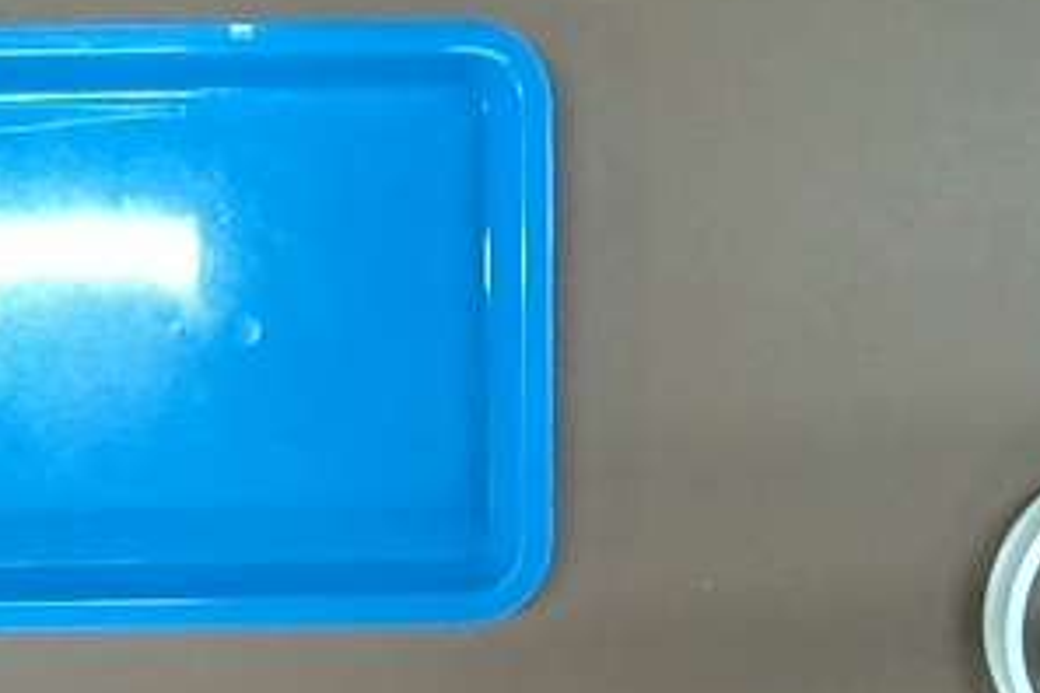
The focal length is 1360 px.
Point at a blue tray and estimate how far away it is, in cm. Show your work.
Location: (176, 596)
Endpoints: (170, 26), (175, 625)
Span in the image = sqrt((175 - 170)^2 + (625 - 26)^2) = 599 px
Actual span ≈ 26.0 cm
Depth = focal length * actual span / span in the image = 1360 * 26.0 / 599 = 59.0 cm
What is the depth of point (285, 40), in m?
0.583
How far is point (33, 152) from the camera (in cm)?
60.9
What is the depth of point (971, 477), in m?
0.634
